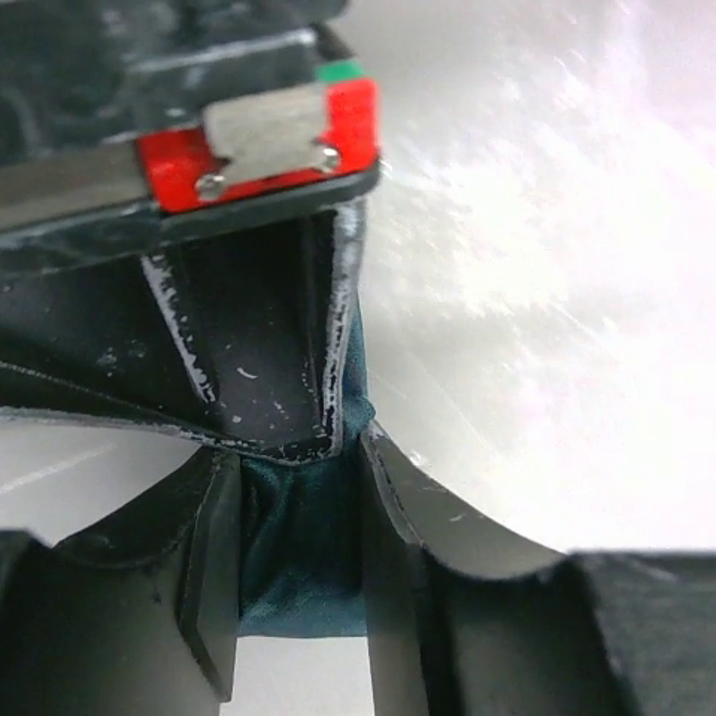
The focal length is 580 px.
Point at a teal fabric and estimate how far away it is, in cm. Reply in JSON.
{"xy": [299, 560], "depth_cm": 12.3}
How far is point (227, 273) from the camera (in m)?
0.08
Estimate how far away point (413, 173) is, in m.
0.13
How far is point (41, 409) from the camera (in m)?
0.08
